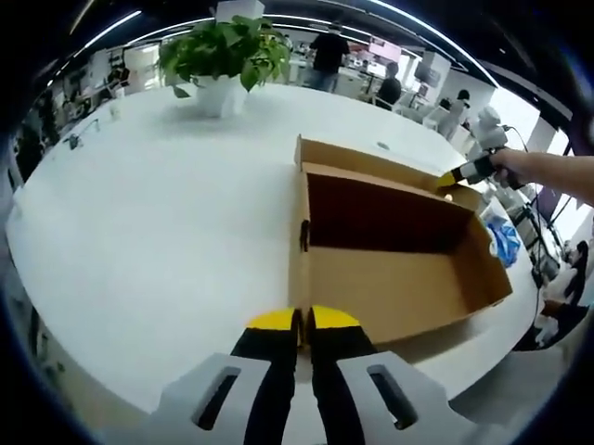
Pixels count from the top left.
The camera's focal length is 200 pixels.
(1) Are the camera and the open brown shoe box @ (391, 269) separated by more than 0.3m? Answer yes or no.
Solution: no
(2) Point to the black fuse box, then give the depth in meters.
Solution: I can't spot any black fuse box.
